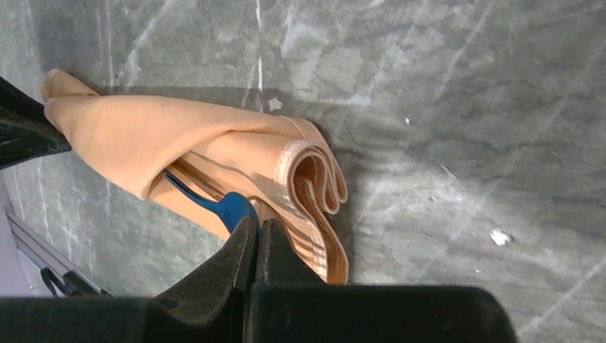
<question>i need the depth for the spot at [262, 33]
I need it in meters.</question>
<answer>Around 0.192 m.</answer>
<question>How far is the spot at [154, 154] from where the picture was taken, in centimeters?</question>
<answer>Around 23.3 cm.</answer>
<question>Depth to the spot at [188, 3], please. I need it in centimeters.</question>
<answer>Around 21.5 cm.</answer>
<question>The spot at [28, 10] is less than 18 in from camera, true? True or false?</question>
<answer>True.</answer>
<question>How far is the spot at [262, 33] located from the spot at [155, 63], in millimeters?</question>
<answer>Around 92 mm.</answer>
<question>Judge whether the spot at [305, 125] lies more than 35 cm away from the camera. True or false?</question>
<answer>False.</answer>
